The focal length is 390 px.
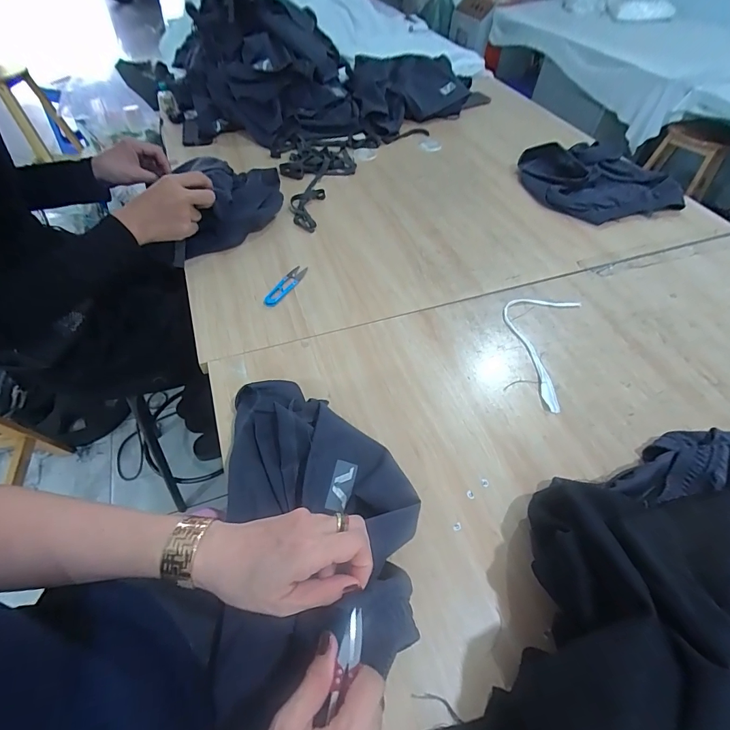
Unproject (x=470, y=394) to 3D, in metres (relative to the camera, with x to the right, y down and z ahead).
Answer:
(0.159, 0.045, 0.587)

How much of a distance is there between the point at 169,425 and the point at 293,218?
90.6 cm

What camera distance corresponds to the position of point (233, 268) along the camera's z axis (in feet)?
2.409

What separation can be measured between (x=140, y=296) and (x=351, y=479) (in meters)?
0.580

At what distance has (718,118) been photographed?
1.506 meters

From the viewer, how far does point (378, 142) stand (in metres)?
1.066

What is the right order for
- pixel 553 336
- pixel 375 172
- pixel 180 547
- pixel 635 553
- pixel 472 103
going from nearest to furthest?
pixel 180 547 < pixel 635 553 < pixel 553 336 < pixel 375 172 < pixel 472 103

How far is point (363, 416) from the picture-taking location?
1.828ft

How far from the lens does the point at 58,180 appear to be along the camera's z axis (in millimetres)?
706

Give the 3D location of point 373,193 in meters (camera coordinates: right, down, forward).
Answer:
(0.020, -0.397, 0.902)

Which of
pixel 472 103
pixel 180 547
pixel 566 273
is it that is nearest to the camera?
pixel 180 547

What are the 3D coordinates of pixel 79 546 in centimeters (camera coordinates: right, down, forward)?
(-21.2, 13.5, 28.9)

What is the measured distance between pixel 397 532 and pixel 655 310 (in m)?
0.647

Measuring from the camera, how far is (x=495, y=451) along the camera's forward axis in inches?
20.89

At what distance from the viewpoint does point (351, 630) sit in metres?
0.290

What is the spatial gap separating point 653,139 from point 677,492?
69.82 inches

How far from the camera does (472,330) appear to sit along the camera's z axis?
66.0 cm

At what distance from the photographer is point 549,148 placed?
943 mm

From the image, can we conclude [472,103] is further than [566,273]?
Yes

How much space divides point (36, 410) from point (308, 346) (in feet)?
4.095

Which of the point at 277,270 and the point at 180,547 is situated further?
the point at 277,270

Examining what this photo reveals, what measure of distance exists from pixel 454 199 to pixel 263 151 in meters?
0.525
